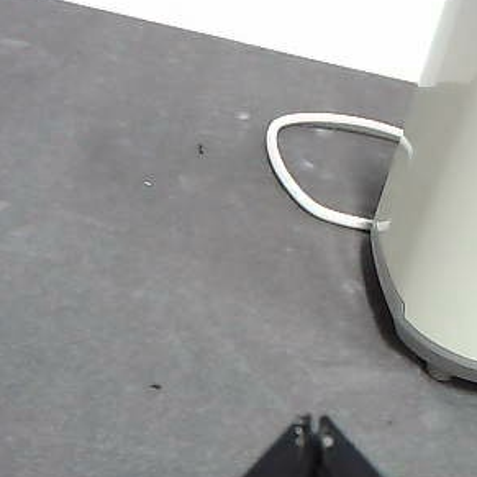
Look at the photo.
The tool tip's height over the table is 5 inches.
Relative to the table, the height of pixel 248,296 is 0 inches.
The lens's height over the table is 9 inches.
